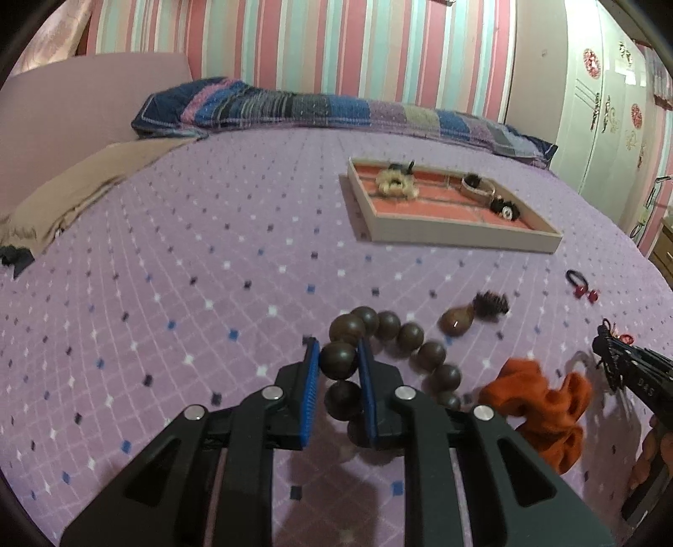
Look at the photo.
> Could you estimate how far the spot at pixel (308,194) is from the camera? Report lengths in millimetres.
384
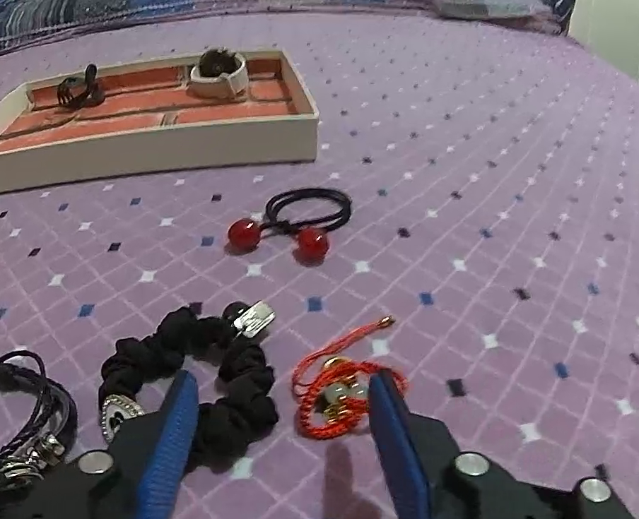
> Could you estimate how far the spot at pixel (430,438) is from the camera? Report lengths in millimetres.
85
